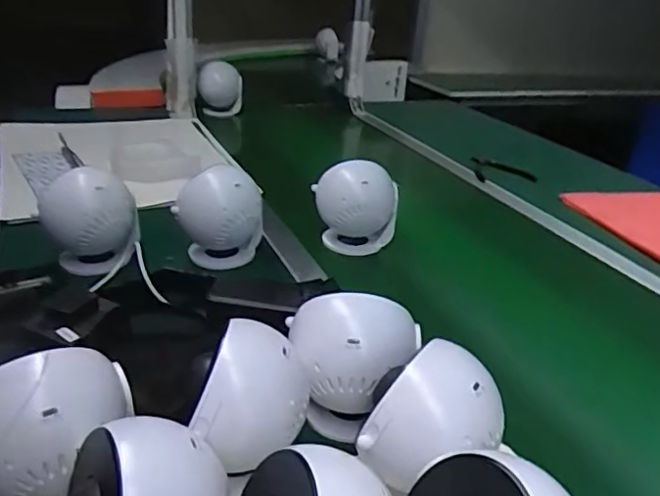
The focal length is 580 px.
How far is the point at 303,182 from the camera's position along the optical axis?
151.0 cm

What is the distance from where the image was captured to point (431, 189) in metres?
1.142

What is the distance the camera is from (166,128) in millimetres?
1312

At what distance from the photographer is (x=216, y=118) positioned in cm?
148.4

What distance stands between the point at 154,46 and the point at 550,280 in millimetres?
1249

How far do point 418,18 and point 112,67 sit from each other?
3.916ft

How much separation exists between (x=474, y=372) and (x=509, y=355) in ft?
2.105

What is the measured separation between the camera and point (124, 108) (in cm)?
138.6

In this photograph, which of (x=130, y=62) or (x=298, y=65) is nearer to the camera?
(x=130, y=62)

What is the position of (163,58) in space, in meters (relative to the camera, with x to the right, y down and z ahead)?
(-0.442, -0.502, 1.545)

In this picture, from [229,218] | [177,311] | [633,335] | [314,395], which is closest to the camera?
[314,395]

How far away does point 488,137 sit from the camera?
1.728m

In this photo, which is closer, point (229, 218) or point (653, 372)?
point (229, 218)

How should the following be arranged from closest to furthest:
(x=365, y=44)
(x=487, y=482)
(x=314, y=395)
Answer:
(x=487, y=482)
(x=314, y=395)
(x=365, y=44)

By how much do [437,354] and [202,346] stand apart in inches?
10.45

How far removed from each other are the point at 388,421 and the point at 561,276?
0.610m

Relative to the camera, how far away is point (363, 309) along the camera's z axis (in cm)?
48.2

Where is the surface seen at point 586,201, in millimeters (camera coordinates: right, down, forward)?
(455, -83, 1038)

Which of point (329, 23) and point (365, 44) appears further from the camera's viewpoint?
point (329, 23)

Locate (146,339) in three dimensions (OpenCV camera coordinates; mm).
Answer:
(-181, 90, 574)

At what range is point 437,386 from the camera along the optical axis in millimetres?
386

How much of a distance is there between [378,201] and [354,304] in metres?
0.337

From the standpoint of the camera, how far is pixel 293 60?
2.373 metres
